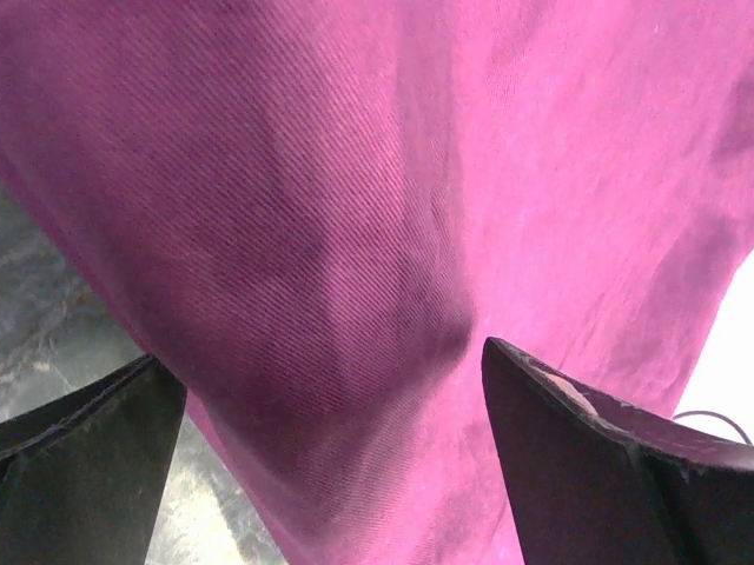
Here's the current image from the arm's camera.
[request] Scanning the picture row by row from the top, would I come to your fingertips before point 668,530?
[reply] Yes
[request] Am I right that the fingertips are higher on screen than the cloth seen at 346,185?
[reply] No
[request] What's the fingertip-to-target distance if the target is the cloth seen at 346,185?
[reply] About 68 millimetres
